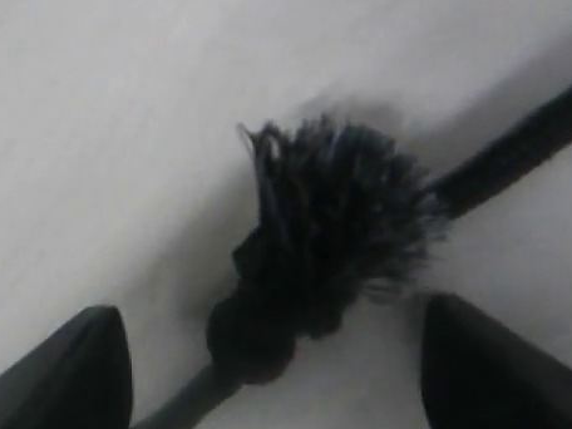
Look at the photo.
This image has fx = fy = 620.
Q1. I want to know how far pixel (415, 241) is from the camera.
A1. 11.7 cm

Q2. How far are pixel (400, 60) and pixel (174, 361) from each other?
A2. 8.8 cm

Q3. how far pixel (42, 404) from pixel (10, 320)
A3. 8.9 cm

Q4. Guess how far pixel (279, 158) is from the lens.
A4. 11.9 cm

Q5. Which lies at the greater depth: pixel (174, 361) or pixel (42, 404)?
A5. Pixel (174, 361)

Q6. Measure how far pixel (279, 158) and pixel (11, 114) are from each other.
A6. 6.8 cm

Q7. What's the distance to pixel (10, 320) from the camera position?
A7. 16.1 cm

